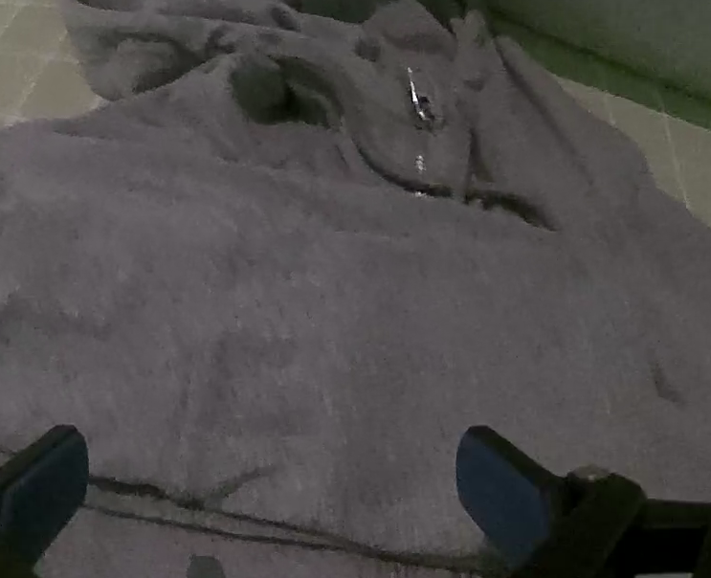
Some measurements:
- Is there a grey fleece hoodie in this image? Yes or no?
- yes
- Depth comparison between point [73, 183] and point [408, 465]: which is farther?
- point [73, 183]
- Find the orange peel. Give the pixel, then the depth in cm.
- I don't see the orange peel anywhere in the frame.
